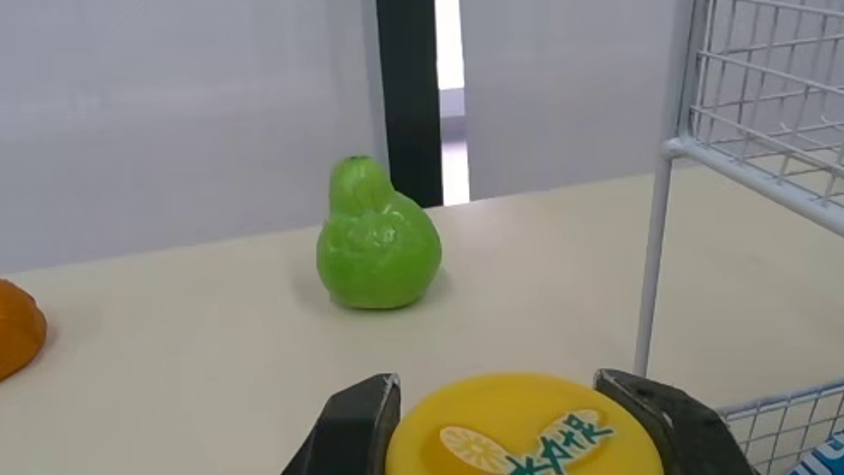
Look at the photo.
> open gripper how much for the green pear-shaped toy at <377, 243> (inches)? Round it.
3
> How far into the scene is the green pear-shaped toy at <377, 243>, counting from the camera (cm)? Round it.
38
